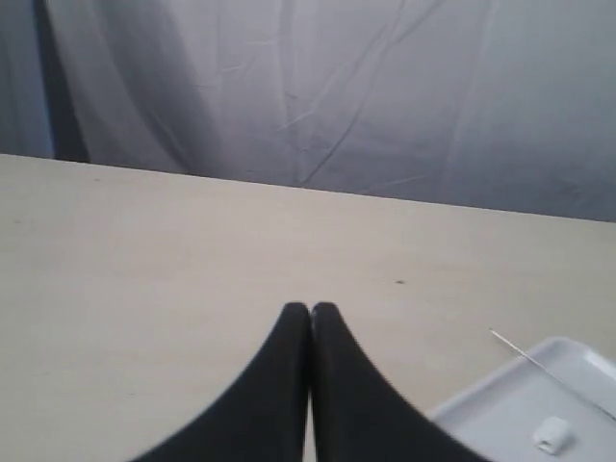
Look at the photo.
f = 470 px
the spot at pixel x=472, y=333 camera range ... 0.476 m
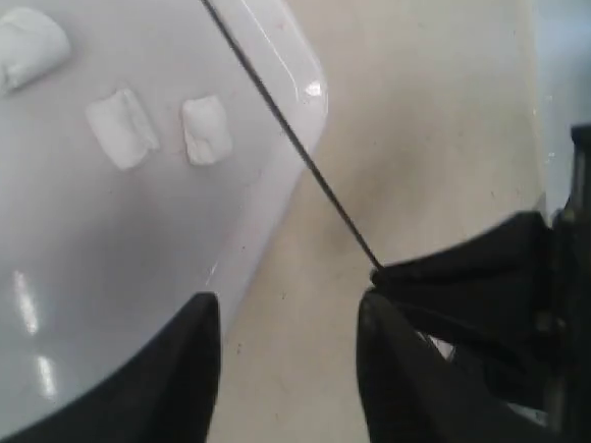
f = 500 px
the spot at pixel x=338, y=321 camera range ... 0.312 m
